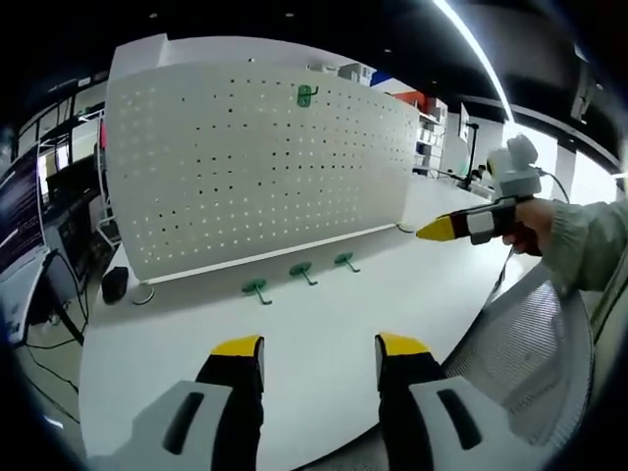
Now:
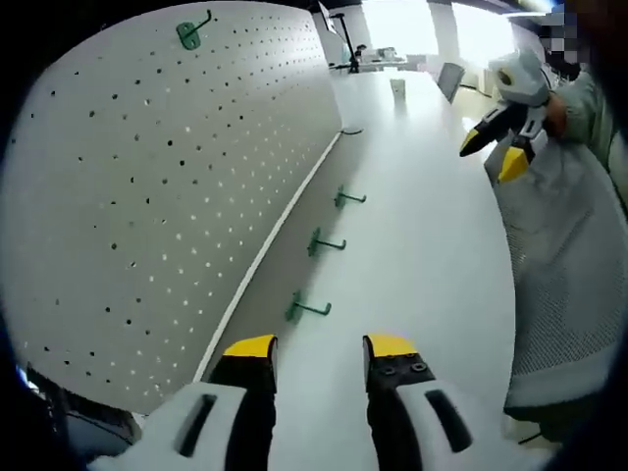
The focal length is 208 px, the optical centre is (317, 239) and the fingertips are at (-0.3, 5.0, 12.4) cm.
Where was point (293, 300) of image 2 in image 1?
[257, 283]
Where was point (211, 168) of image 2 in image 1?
[273, 183]
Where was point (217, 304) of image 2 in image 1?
[220, 254]
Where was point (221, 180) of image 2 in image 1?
[275, 194]
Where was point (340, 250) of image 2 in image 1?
[309, 285]
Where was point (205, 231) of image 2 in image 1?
[246, 212]
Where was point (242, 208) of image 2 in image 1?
[276, 219]
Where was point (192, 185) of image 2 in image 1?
[256, 184]
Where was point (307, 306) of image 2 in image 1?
[260, 293]
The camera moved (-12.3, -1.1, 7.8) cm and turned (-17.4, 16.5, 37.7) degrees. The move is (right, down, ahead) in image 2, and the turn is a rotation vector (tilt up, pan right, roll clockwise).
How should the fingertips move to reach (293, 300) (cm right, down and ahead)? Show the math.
Match in image 1: (257, 283)
Lens distortion: small
Corrected for the turn = (257, 283) rotated by (17.4, -16.5, -37.7) degrees = (217, 274)
Parallax in x = 217 − 293 = -76 px
Pixels from centre = 217 − 317 = -100 px
Depth = (focal length × move right − pixels from centre × move ahead) / parallax = (208 × (-12.3) − (-100) × 7.8) / (-76) = (-2558.4 − (-780)) / (-76) = -1778.4 / (-76) = 23.4 cm
Right of the camera ≈ -2.8 cm
Down from the camera ≈ 7.0 cm
From the fingertips = (right, down, depth) − fingertips = (-2.8, 7.0, 23.4) − (-0.3, 5.0, 12.4) = (-2.5, 2.0, 11.0) cm
Would the fingertips close on that exact spot? no
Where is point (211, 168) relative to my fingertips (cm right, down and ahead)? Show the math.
Match in image 1: (273, 183)
Lens distortion: too large to triangulate
Depth ≈ 19.8 cm
Right of the camera ≈ -11.7 cm
Down from the camera ≈ -7.9 cm
From the fingertips = (right, down, depth) − fingertips = (-11.7, -7.9, 19.8) − (-0.3, 5.0, 12.4) = (-11.4, -12.9, 7.4) cm
Would the fingertips close on that exact spot? no
